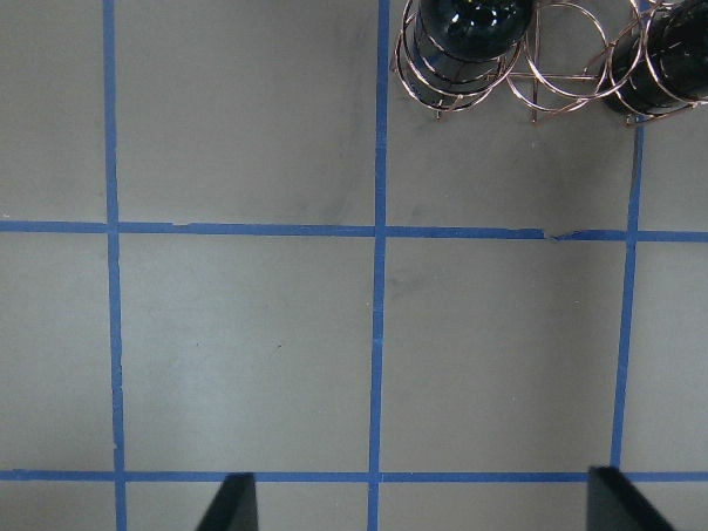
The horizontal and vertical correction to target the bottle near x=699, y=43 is 8.0 in right and 7.8 in up.
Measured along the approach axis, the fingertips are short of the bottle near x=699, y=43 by 8.6 in.
